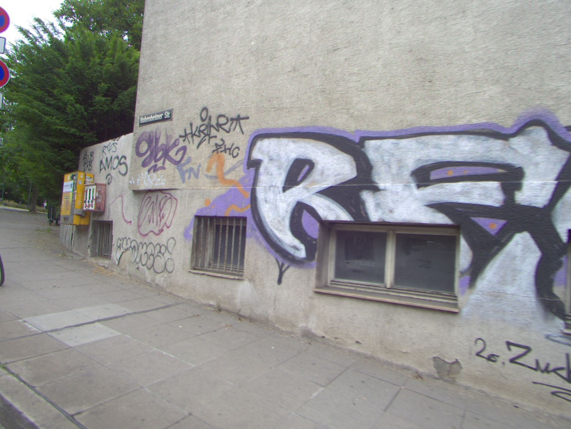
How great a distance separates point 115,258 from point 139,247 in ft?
2.79

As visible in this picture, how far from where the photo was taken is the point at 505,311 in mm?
3038

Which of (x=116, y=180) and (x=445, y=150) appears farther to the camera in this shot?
(x=116, y=180)

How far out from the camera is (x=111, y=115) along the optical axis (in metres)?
7.64

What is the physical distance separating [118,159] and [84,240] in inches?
82.4

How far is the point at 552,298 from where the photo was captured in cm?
287

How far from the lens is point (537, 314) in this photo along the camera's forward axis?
9.55 feet

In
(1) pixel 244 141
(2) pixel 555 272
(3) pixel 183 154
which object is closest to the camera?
(2) pixel 555 272

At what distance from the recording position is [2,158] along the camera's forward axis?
21.4 m

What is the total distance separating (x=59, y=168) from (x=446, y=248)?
8519 mm

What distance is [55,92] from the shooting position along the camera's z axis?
24.5ft

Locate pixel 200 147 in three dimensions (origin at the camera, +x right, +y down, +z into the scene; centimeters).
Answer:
(-125, -94, 520)

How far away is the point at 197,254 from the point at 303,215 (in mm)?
1886

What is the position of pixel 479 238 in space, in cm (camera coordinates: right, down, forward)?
(177, 22, 319)

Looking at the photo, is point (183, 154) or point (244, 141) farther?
point (183, 154)

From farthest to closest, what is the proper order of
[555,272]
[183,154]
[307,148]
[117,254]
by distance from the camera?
[117,254] → [183,154] → [307,148] → [555,272]

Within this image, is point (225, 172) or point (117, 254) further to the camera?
point (117, 254)

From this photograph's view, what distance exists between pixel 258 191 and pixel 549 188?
9.90 feet

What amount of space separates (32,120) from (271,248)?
694cm

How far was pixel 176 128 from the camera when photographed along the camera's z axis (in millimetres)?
5491

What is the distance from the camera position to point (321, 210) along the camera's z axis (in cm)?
403

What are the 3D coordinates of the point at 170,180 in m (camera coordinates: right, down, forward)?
(-1.78, -0.50, 5.46)

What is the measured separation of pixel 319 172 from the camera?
4.14m
